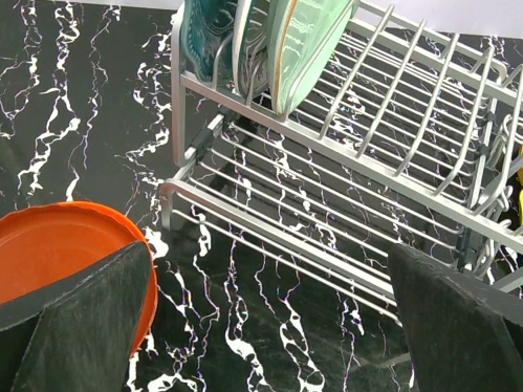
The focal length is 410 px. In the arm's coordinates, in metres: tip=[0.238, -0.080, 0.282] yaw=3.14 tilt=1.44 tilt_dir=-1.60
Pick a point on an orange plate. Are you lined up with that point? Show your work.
Orange plate: pixel (37, 245)
Where the gripper would land if lowered straight down: (218, 381)
Error right in the picture ≈ -0.180 m
Error up in the picture ≈ 0.107 m
Picture right, in the arm's axes = (cos(yaw), sin(yaw)) = (cos(3.14), sin(3.14)) = (-1.000, 0.002)
Picture up, in the arm's axes = (-sin(yaw), cos(yaw)) = (-0.002, -1.000)
Move = error right × picture right + error up × picture up = -0.180 × (-1.000, 0.002) + 0.107 × (-0.002, -1.000) = (0.180, -0.107) m
Target = tip + move = (0.238, -0.080) + (0.180, -0.107) = (0.418, -0.187) m
Distance to move = √(0.180² + (-0.107)²) = 0.209 m
Lined up (within 0.02 m)? 0.209 ≥ 0.02, so no
